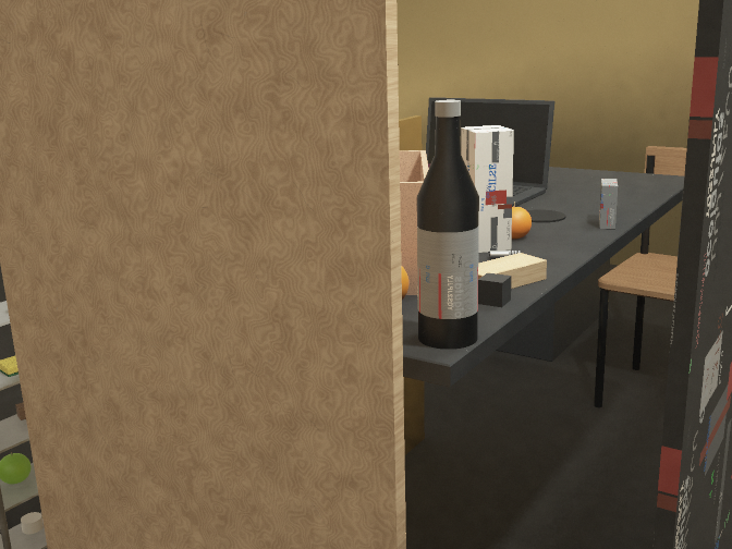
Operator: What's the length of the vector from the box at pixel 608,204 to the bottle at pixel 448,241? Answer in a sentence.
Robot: The bottle at pixel 448,241 lies at a distance from the box at pixel 608,204 of about 0.68 metres.
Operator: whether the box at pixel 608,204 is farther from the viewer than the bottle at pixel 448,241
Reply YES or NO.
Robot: YES
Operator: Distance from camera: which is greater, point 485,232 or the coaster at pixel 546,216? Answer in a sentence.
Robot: Given point 485,232 and the coaster at pixel 546,216, the farther one from the lens is the coaster at pixel 546,216.
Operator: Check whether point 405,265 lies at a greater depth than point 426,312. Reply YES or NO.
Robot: YES
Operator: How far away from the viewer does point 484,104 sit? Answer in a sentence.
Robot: In this image, the depth of point 484,104 is roughly 1.96 metres.
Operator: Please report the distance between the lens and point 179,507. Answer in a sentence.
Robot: Point 179,507 lies at roughly 1.12 metres from the camera.
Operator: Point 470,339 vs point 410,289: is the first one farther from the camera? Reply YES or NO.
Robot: NO
